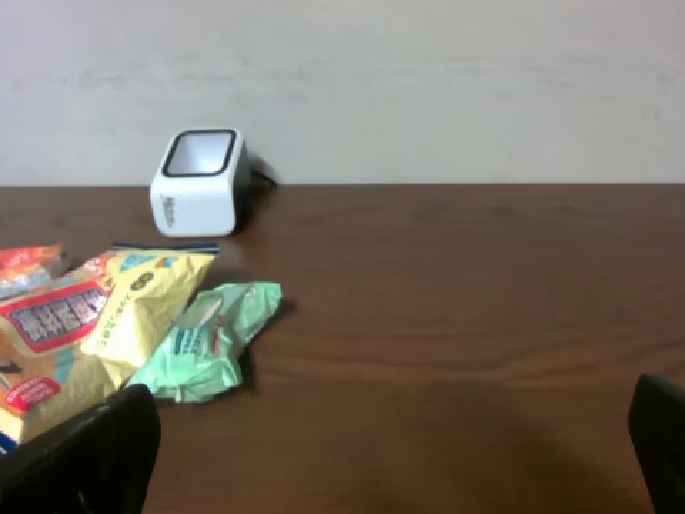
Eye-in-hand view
**Question:** Would the large yellow-orange bag at (49, 350) get closer to the centre if the camera's view shifted left?
**Answer:** Yes

**Question:** When painting this scene from back to front, would the teal packet at (191, 370) be painted after the white barcode scanner?
**Answer:** Yes

**Question:** Towing the white barcode scanner and the teal packet at (191, 370) away from the lens together, is the teal packet at (191, 370) the trailing one?
**Answer:** Yes

